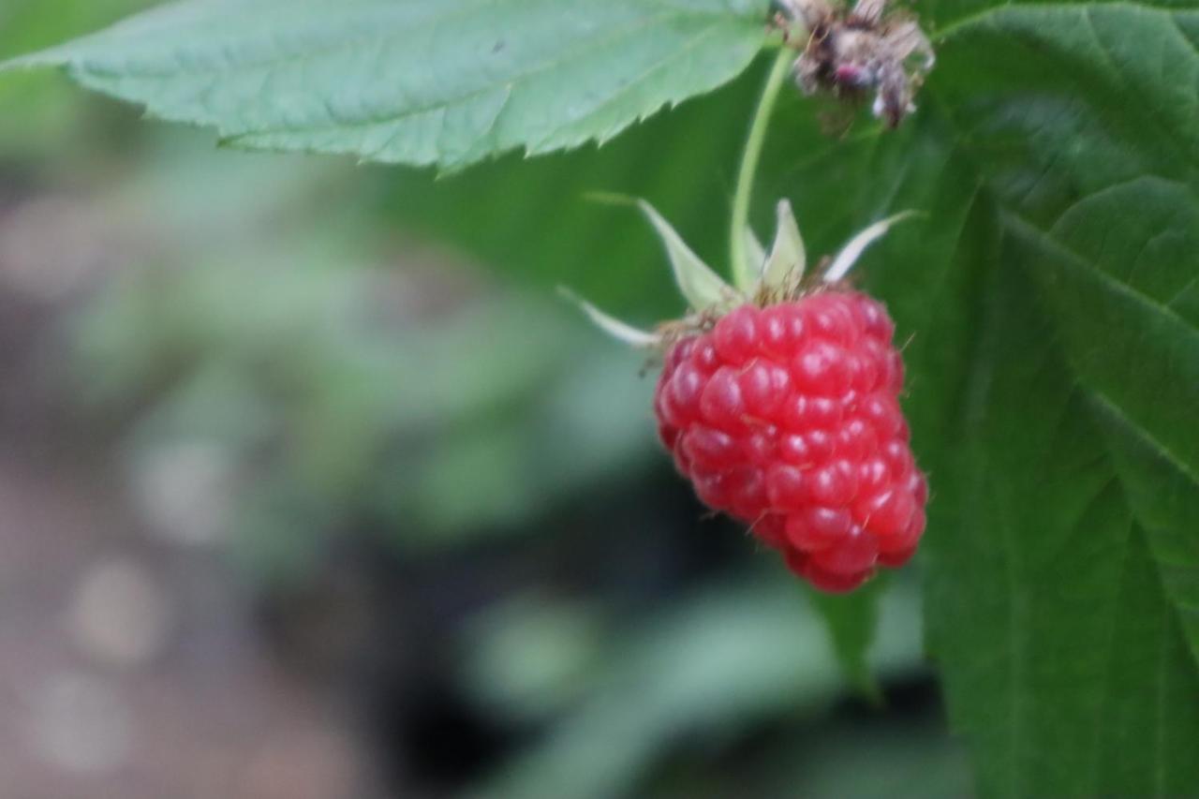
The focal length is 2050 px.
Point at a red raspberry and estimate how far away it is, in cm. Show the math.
Position in the image: (800, 431)
Opposite edges: (728, 313), (884, 565)
Size in pixels = √((884 - 728)² + (565 - 313)²) = 296 px
Actual size ≈ 2.0 cm
Depth = focal length · actual size / size in pixels = 2050 · 2.0 / 296 = 13.9 cm
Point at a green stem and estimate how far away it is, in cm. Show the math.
Position in the image: (750, 167)
Opposite edges: (734, 282), (779, 50)
Size in pixels = √((779 - 734)² + (282 - 50)²) = 236 px
Actual size ≈ 1.6 cm
Depth = focal length · actual size / size in pixels = 2050 · 1.6 / 236 = 13.9 cm
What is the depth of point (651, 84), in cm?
14.0
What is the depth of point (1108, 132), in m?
0.14
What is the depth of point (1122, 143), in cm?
13.6
